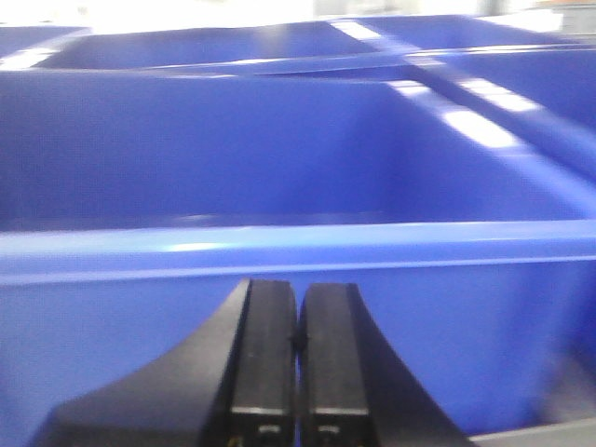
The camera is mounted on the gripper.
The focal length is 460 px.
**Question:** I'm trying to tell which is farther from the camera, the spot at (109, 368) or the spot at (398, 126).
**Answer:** the spot at (398, 126)

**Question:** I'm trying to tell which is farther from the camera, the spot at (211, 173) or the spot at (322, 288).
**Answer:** the spot at (211, 173)

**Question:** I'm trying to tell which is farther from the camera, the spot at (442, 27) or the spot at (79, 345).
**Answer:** the spot at (442, 27)

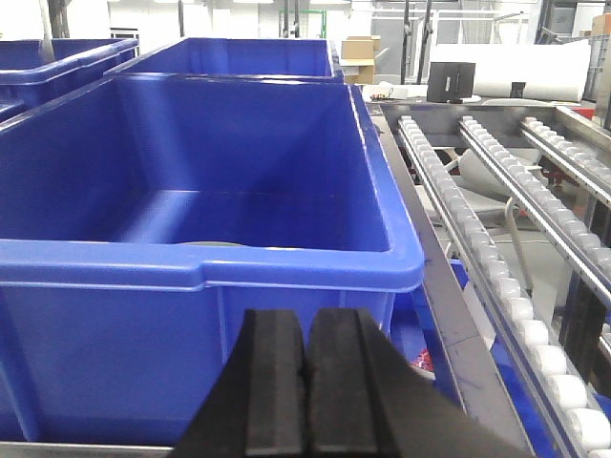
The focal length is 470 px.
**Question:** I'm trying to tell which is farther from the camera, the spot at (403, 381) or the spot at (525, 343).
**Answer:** the spot at (525, 343)

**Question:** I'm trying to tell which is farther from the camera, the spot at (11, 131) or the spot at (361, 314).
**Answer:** the spot at (11, 131)

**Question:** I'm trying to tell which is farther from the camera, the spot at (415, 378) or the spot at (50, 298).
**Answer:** the spot at (50, 298)

